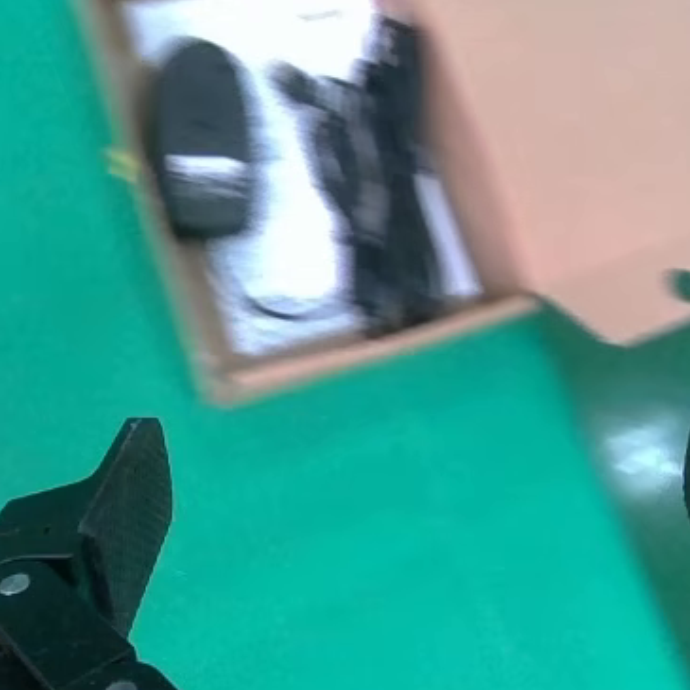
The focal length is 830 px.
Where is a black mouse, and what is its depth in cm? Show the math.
Pixel: (199, 125)
Opposite edges: (191, 39), (209, 239)
Span in pixels = sqrt((209 - 191)^2 + (239 - 39)^2) = 201 px
Physical span: about 11.1 cm
Distance from the camera = focal length * physical span / span in pixels = 830 * 11.1 / 201 = 45.8 cm
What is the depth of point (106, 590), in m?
0.12
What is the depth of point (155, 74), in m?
0.44
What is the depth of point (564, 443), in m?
0.50
